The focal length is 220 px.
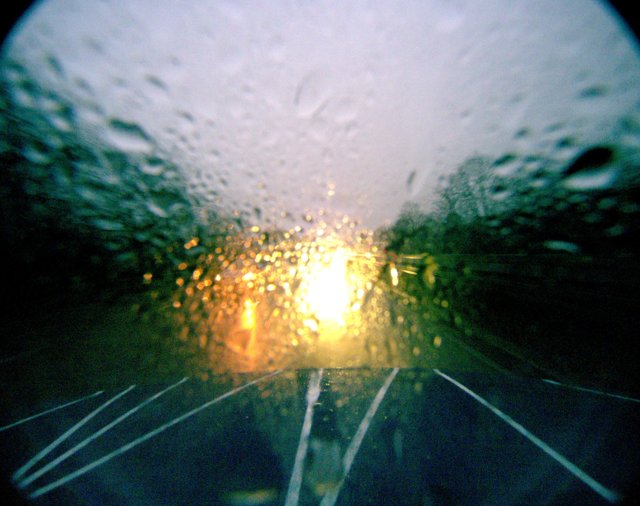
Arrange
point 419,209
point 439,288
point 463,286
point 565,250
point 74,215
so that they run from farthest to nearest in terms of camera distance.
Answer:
point 419,209
point 565,250
point 74,215
point 439,288
point 463,286

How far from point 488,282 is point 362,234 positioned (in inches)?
705

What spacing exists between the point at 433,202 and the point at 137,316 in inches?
1786

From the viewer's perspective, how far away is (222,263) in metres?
28.6

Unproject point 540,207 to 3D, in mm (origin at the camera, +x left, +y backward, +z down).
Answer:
(-21225, -21754, -4655)

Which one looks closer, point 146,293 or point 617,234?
point 146,293

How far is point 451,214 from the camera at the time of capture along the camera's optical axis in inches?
1458

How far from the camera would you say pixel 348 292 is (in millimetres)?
9265

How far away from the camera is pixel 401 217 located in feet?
214

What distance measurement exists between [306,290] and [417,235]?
48.0 meters

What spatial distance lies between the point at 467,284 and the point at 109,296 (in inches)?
578

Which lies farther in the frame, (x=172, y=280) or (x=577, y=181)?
(x=577, y=181)

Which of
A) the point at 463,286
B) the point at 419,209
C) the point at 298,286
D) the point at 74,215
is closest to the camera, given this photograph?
the point at 463,286

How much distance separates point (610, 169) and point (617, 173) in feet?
7.26

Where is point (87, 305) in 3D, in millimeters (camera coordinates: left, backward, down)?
(9450, -9100, 2003)

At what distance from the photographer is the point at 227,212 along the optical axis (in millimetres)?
39898

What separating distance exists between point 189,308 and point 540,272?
935cm

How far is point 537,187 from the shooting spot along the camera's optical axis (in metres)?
21.2

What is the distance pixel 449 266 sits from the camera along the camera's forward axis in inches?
292

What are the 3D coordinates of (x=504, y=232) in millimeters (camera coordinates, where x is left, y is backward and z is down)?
(-20710, -25423, -2642)

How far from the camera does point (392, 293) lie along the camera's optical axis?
881 cm

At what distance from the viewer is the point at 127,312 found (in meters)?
7.55

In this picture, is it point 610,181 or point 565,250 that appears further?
point 565,250
